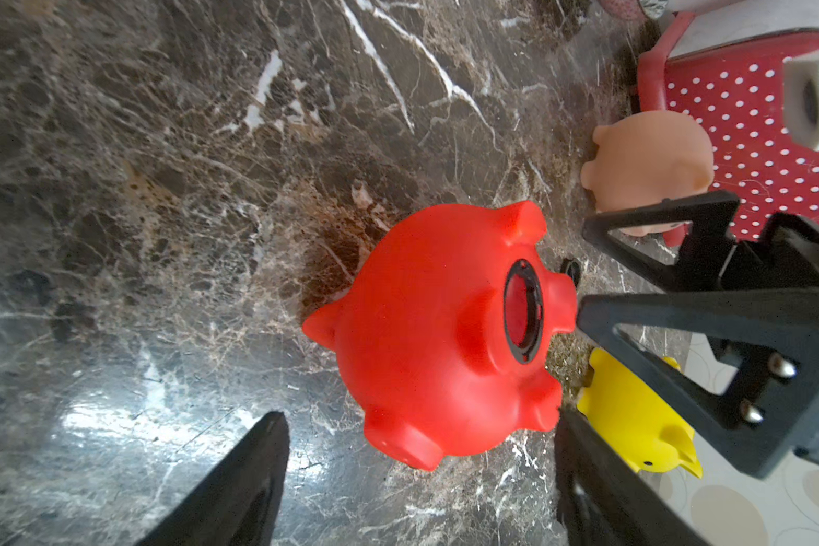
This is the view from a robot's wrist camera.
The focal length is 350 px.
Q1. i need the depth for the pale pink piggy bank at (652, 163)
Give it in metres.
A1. 0.323

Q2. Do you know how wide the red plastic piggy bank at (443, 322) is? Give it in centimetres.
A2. 12.0

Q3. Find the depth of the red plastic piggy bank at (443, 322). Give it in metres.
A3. 0.134

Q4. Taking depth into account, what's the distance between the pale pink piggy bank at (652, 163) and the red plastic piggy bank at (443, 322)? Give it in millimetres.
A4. 293

